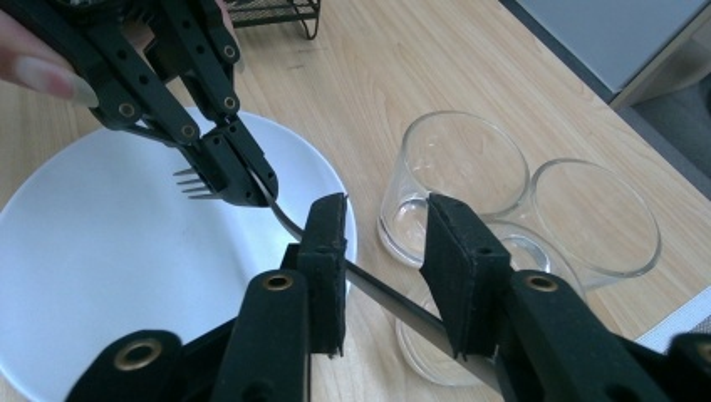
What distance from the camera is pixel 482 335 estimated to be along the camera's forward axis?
0.252ft

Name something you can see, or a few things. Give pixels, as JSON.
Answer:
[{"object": "tines", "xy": [195, 183]}, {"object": "handle", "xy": [381, 297]}]

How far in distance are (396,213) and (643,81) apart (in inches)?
56.96

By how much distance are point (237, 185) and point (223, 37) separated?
0.063 m

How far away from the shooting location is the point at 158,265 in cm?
22.2

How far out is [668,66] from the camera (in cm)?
122.7

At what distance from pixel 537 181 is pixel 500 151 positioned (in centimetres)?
2.9

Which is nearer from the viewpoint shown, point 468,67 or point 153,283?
point 153,283

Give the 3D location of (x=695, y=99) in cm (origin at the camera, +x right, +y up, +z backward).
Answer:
(140.3, 41.6, -149.2)

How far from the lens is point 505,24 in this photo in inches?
17.45

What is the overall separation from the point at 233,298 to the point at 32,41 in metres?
0.153

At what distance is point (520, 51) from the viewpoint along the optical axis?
418mm

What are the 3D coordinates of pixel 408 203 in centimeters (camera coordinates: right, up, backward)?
(3.7, -0.2, -24.9)

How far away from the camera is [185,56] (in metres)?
0.150

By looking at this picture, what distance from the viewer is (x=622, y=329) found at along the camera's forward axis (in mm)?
254

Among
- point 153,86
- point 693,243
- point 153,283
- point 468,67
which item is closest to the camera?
point 153,86

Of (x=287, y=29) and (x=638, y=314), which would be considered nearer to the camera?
(x=638, y=314)

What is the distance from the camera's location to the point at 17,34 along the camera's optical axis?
0.111 meters
